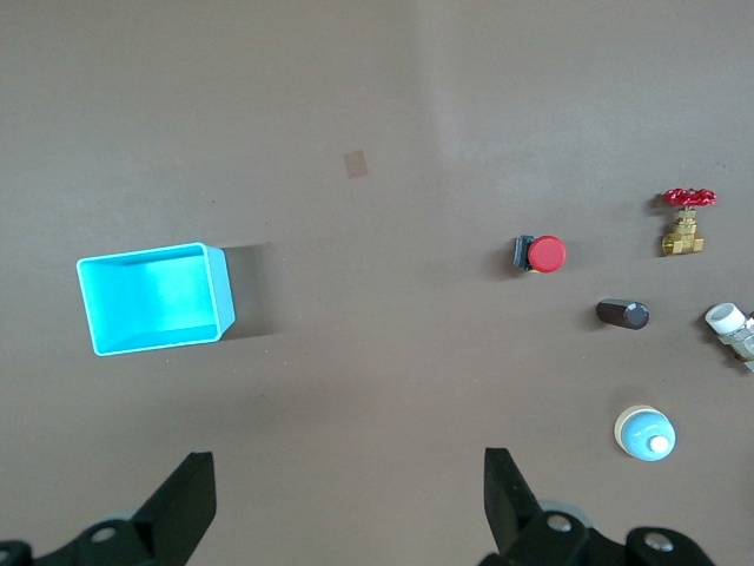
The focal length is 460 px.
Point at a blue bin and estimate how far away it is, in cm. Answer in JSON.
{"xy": [163, 297], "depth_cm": 56.0}
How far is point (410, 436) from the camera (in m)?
0.575
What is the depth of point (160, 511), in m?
0.115
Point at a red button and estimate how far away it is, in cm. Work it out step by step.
Position in the image: (546, 256)
Endpoints: (528, 254), (566, 254)
Apparent size = 566 − 528 = 38 px
Real size ≈ 3.9 cm
Depth = focal length × real size / apparent size = 460 × 3.9 / 38 = 47.2 cm
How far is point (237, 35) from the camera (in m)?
0.522
